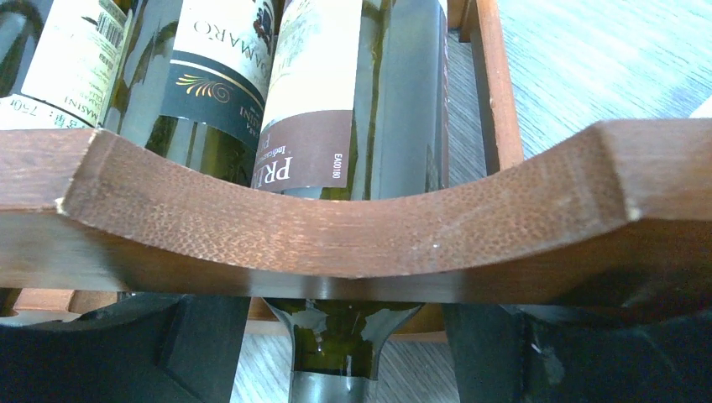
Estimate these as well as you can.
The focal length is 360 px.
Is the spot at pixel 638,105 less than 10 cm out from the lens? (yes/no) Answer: No.
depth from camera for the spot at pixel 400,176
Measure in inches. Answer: About 4.1 in.
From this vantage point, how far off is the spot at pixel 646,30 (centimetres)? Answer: The depth is 24.3 cm.
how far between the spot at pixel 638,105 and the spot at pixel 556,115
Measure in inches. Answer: It's about 1.9 in.
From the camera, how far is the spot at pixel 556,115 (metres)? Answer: 0.223 m from the camera.
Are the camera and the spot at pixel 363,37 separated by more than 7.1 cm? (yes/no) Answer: Yes.
